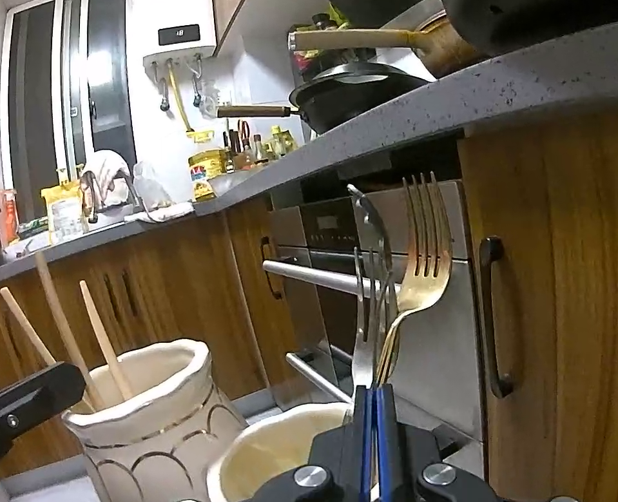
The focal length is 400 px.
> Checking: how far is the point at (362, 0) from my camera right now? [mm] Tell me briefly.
Maybe 1035 mm.
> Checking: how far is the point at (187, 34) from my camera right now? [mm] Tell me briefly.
Maybe 1567 mm.
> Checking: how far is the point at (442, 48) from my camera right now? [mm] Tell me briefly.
Maybe 520 mm.
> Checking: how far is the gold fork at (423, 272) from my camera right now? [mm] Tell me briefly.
Maybe 158 mm.
